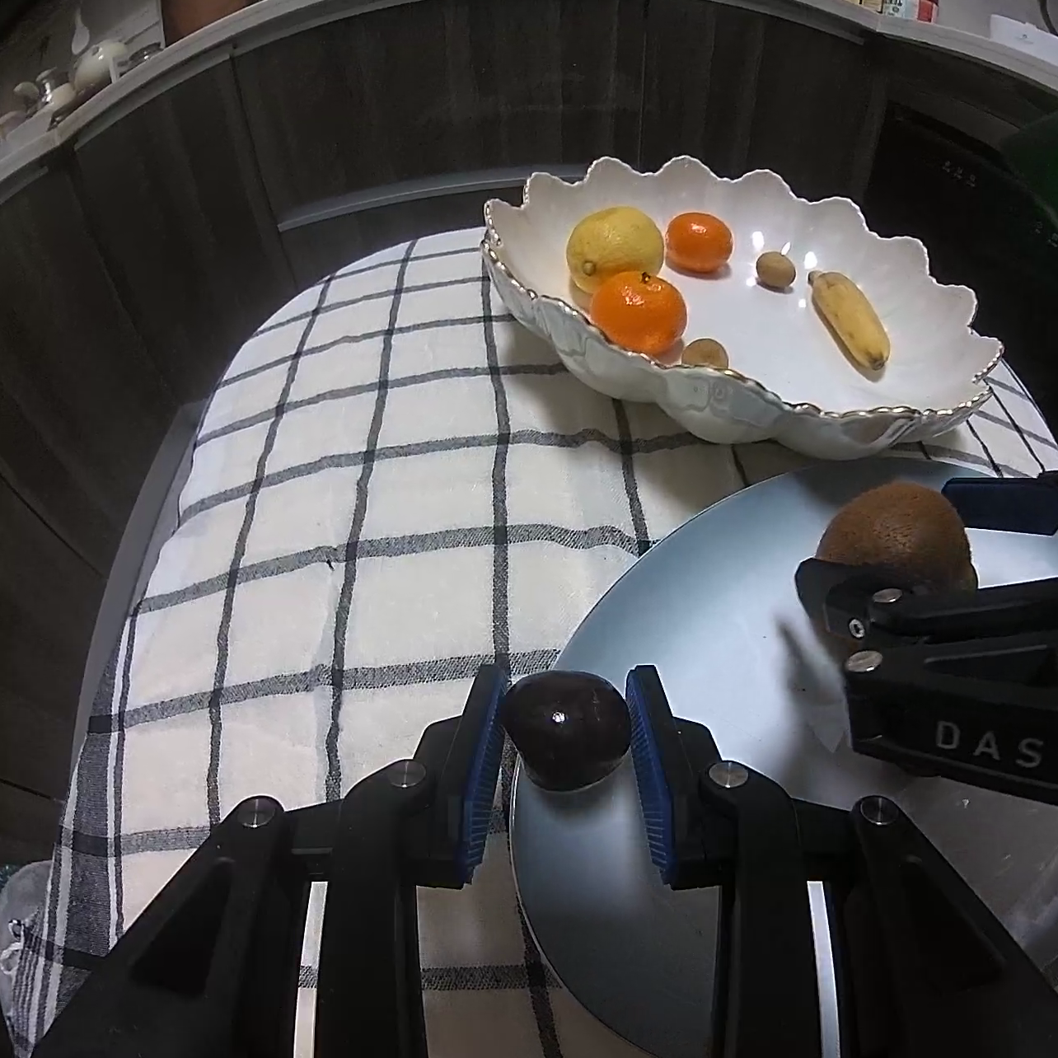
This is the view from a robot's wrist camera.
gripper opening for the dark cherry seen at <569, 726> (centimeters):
2.5
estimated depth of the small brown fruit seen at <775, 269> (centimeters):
27.6
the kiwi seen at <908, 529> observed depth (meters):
0.131
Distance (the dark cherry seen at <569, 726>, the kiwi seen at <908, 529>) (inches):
4.6
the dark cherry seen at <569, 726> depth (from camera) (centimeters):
10.0
